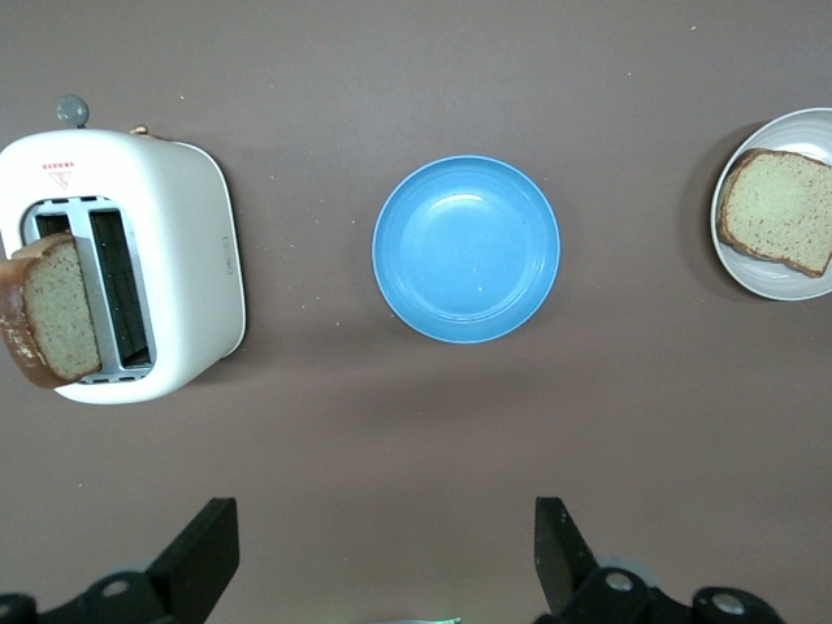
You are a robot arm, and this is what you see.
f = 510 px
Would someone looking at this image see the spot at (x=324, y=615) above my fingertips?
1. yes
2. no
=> 2. no
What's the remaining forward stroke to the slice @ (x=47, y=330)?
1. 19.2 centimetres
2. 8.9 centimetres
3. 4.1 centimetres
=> 1. 19.2 centimetres
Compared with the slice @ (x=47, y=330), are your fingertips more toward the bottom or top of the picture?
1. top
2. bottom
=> 2. bottom
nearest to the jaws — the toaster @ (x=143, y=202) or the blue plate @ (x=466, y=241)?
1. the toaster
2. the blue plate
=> 1. the toaster
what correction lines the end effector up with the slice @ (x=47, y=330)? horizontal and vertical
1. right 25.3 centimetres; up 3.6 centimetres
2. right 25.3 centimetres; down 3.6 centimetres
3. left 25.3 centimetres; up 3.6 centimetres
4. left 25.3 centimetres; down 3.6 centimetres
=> 3. left 25.3 centimetres; up 3.6 centimetres
